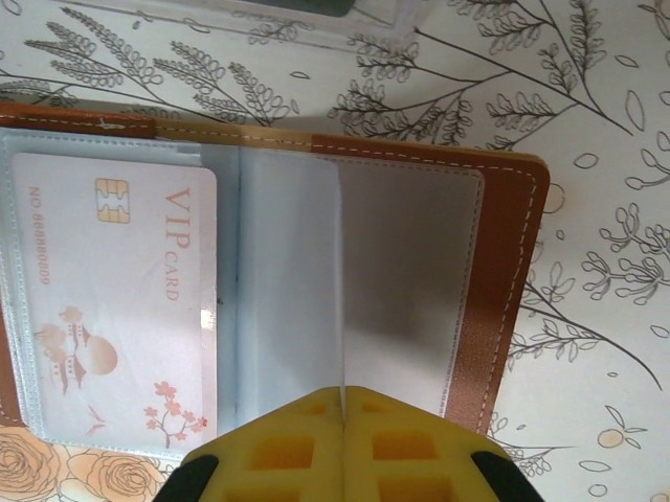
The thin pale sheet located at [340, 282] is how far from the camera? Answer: Roughly 11.3cm from the viewpoint.
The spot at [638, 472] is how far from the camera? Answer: Roughly 14.4cm from the viewpoint.
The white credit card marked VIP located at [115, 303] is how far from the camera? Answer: Roughly 11.1cm from the viewpoint.
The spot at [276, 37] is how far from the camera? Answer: Roughly 10.5cm from the viewpoint.
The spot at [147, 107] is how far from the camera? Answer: Roughly 11.1cm from the viewpoint.
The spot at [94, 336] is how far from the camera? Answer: Roughly 11.5cm from the viewpoint.
